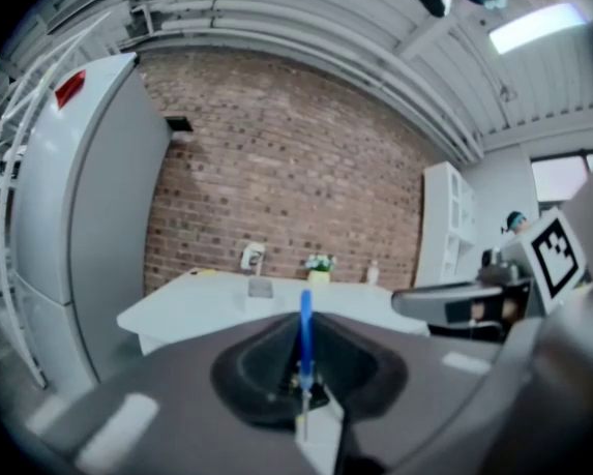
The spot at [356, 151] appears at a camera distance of 106.3 cm.
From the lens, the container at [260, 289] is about 49.8 cm away.
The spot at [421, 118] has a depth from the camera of 119.5 cm.
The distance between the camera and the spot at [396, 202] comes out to 119.5 cm.
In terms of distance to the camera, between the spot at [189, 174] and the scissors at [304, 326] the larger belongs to the spot at [189, 174].
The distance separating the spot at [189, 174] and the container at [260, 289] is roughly 77.8 cm.
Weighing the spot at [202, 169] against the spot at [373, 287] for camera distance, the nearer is the spot at [202, 169].
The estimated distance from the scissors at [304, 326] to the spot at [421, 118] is 226.8 cm.
